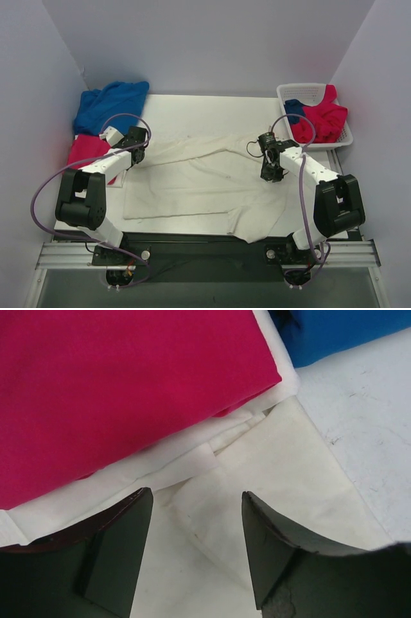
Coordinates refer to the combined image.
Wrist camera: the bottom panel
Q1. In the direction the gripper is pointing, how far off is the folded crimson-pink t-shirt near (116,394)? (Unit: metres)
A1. Approximately 0.04 m

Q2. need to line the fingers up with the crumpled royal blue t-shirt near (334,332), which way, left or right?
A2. Right

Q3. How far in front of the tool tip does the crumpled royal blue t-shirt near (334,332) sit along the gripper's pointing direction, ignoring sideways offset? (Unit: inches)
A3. Approximately 3 in

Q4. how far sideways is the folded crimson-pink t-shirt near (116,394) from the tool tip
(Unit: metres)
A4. Left 0.04 m

